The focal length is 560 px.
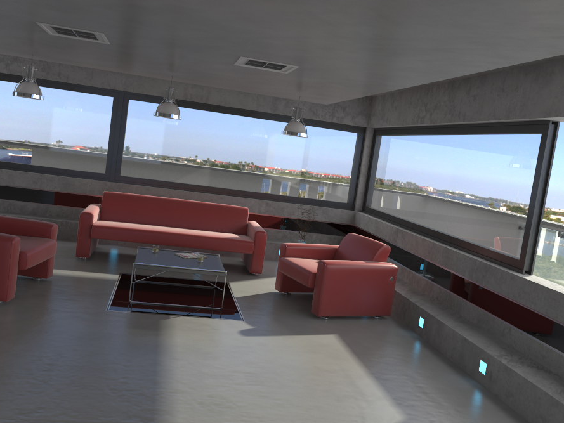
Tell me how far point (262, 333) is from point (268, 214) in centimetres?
423

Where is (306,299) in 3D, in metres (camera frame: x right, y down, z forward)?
(0.32, 1.13, 7.26)

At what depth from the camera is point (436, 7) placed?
2840mm

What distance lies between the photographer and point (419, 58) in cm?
417

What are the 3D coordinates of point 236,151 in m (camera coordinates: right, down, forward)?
(-0.78, -1.03, 9.63)

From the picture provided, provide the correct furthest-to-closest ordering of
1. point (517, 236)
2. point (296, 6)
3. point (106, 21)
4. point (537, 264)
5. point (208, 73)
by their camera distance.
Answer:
point (537, 264) > point (208, 73) > point (517, 236) > point (106, 21) > point (296, 6)

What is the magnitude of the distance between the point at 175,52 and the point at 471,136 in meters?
3.66

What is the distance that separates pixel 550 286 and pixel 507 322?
0.65 meters

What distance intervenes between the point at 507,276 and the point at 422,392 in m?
1.58

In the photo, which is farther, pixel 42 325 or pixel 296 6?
pixel 42 325

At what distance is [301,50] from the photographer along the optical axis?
176 inches

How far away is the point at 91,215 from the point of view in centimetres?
759

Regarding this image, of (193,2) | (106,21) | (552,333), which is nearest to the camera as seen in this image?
(193,2)

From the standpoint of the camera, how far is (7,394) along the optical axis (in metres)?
3.69

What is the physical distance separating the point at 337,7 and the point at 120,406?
9.41 ft

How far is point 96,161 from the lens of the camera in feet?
30.2

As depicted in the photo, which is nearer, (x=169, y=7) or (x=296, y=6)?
(x=296, y=6)

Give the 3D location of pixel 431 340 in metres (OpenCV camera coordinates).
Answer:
(1.60, 1.38, 6.08)

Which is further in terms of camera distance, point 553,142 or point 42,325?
point 553,142

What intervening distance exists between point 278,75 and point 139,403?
3726 millimetres

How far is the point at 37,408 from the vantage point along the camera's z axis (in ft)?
11.7

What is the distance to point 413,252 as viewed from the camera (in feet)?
24.9

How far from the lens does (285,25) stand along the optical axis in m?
3.66
